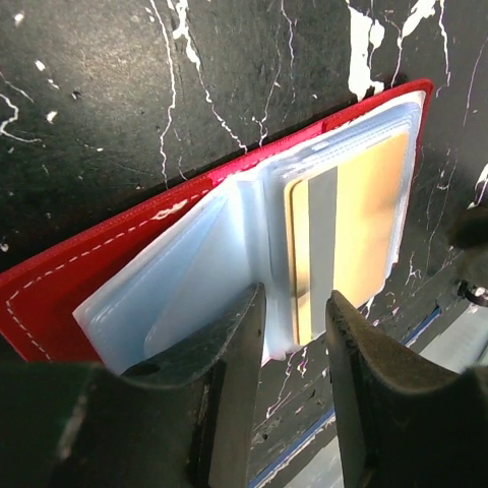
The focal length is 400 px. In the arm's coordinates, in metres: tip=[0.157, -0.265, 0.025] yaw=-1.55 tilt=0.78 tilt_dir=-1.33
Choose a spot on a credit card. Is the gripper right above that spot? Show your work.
Credit card: at (351, 229)
Going straight down, the gripper lands at: (292, 296)
Offset right in the picture ≈ 0.030 m
Offset up in the picture ≈ 0.016 m
Picture right, in the arm's axes = (cos(yaw), sin(yaw)) = (cos(-1.55), sin(-1.55)) = (0.021, -1.000)
Picture up, in the arm's axes = (-sin(yaw), cos(yaw)) = (1.000, 0.021)
Move = offset right × picture right + offset up × picture up = 0.030 × (0.021, -1.000) + 0.016 × (1.000, 0.021) = (0.017, -0.030) m
New position = tip + move = (0.157, -0.265) + (0.017, -0.030) = (0.174, -0.295) m
Distance to move = √(0.017² + (-0.030)²) = 0.034 m
Lined up (within 0.02 m)? 0.034 ≥ 0.02, so no
